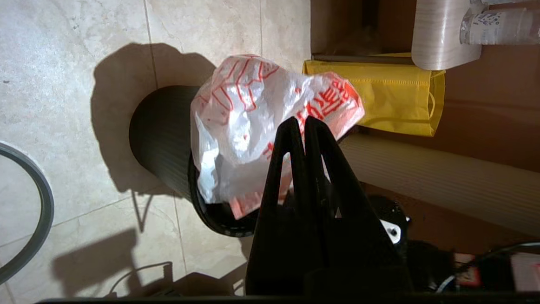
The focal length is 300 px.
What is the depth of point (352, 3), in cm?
104.1
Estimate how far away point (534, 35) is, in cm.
63.1
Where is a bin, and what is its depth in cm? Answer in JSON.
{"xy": [163, 141], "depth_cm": 48.6}
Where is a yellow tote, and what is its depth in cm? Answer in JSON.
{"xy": [395, 101], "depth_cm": 76.8}
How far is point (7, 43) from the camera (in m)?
0.44
